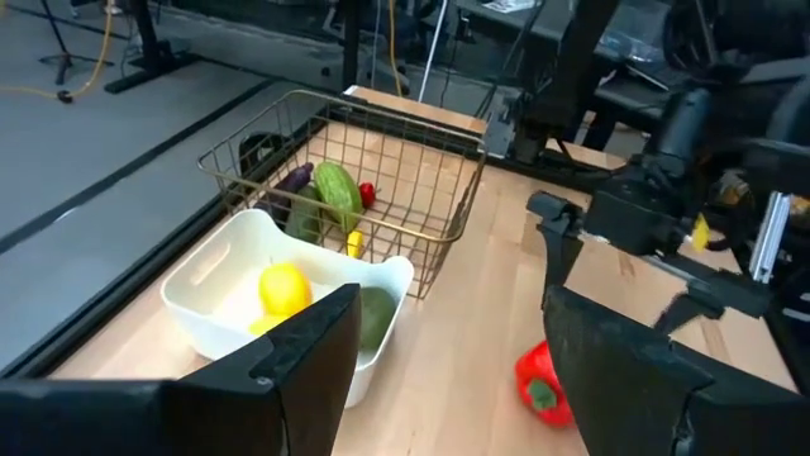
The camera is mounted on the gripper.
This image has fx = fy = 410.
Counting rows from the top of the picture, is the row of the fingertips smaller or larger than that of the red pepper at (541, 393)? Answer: The row number is smaller for the fingertips.
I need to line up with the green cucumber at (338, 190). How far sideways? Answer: Approximately 10.4 cm to the left.
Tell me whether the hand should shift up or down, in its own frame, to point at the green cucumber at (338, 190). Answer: Shift down.
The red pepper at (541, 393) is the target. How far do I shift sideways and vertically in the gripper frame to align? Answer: It's 10.8 cm to the right and 20.6 cm down in the gripper's frame.
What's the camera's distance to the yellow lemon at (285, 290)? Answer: Roughly 39.9 cm.
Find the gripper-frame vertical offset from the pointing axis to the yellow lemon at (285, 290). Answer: Move 13.5 cm down.
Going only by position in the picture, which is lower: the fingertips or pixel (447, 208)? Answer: The fingertips are lower in the picture.
